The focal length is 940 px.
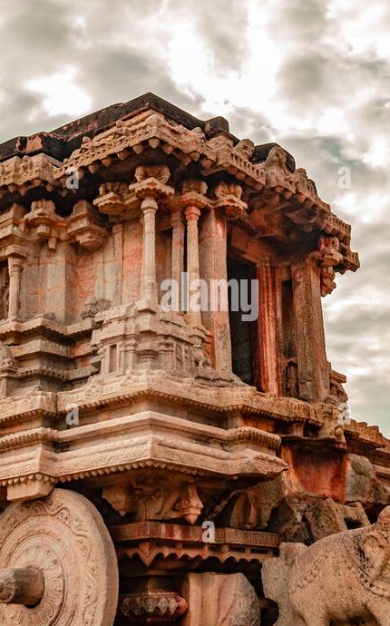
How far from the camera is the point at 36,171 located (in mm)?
12002

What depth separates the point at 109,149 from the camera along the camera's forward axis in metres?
11.3

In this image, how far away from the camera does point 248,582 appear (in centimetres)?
904

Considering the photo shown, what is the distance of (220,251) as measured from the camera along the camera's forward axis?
37.0ft

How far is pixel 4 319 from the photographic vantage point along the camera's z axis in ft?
39.0

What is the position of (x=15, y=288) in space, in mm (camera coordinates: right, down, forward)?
(-2258, -314, 11870)

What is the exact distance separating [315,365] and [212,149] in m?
3.21

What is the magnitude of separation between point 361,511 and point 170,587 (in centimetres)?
296

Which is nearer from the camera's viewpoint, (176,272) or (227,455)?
(227,455)

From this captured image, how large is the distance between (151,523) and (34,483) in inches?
46.3

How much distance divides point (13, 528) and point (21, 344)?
2.77m

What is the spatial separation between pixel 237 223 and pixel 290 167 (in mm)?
1311

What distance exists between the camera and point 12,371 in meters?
11.1

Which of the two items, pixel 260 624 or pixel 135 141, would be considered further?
pixel 135 141

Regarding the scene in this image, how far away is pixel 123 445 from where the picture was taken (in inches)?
329

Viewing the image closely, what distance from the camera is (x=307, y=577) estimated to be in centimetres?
858

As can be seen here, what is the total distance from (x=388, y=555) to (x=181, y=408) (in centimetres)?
242

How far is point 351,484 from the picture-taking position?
11.4 metres

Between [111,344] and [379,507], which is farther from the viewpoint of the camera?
[379,507]

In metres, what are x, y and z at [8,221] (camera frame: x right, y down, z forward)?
(-2.42, -1.18, 12.25)

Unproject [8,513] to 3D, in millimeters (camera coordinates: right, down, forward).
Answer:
(-1861, 2006, 9337)
